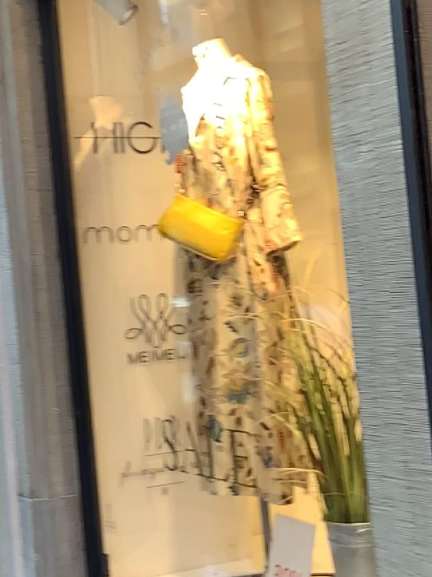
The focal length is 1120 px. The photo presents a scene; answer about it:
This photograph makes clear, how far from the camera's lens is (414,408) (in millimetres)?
1834

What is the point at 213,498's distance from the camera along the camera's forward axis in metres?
3.80

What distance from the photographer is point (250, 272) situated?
10.9 ft

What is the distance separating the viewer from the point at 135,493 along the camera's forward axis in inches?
148

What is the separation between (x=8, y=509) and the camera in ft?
11.9

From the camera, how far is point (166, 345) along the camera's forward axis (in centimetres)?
383

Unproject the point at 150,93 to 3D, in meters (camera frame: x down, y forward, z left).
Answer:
(-0.65, 3.74, 0.22)

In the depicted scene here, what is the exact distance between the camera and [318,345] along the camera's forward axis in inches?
122

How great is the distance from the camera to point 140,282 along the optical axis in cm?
377

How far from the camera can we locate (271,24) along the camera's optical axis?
4.41 meters

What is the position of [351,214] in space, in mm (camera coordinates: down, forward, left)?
(-129, 1947, -232)

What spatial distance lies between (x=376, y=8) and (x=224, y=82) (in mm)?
1582

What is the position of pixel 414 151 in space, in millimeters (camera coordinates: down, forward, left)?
(-219, 1799, -315)
